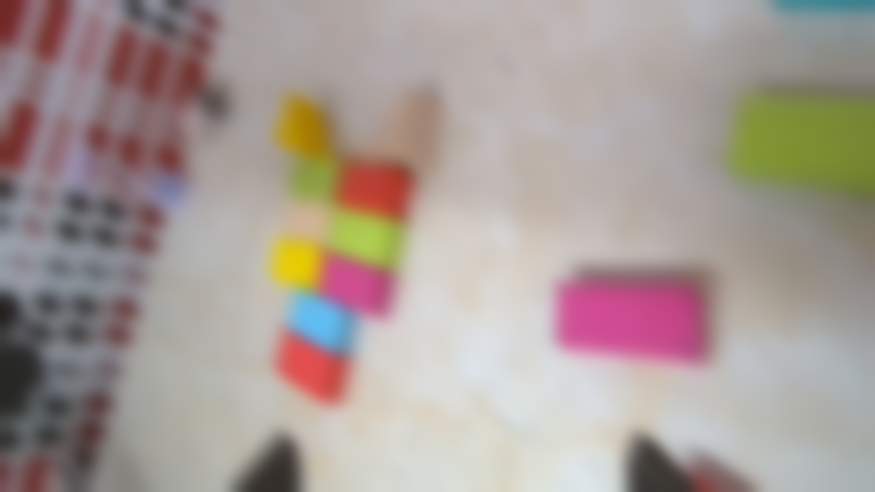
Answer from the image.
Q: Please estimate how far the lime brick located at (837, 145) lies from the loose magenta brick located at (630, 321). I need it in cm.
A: Roughly 9.6 cm
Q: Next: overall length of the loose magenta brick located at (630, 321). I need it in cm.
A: Roughly 6.0 cm
